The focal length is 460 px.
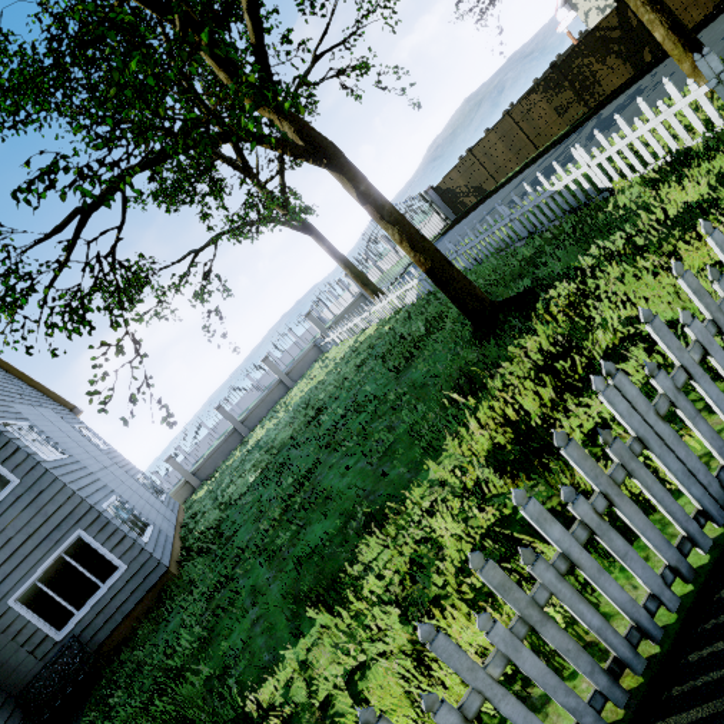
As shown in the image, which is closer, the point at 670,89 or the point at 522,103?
the point at 670,89

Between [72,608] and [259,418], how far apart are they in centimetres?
1367

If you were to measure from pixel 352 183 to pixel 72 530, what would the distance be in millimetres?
9313

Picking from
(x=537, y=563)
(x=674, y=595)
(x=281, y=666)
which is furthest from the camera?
(x=281, y=666)

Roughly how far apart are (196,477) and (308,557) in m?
17.3

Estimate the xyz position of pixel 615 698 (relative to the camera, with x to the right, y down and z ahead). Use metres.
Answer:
(1.22, 1.63, 2.19)

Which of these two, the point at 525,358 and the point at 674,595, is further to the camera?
the point at 525,358

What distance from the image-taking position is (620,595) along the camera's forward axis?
2280 mm

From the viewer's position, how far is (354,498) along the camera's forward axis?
6173 mm

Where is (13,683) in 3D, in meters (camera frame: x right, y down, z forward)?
(-7.39, 6.80, 8.69)

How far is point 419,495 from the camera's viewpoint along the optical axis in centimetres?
502

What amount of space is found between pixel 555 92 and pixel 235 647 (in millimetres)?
22582

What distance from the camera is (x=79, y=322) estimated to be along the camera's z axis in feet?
19.3

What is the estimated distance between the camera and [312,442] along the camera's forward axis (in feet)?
35.0

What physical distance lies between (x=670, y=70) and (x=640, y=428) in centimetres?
1541

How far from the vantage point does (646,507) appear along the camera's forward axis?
9.54 feet

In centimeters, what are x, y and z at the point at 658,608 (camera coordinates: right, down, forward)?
(151, 127, 237)

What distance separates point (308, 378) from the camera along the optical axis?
20451 mm

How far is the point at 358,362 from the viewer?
1399cm

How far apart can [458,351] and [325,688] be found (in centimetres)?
546

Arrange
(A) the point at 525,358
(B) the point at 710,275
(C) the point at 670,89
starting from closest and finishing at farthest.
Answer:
(B) the point at 710,275 → (A) the point at 525,358 → (C) the point at 670,89

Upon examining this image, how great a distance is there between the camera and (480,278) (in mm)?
10656

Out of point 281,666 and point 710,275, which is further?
point 281,666
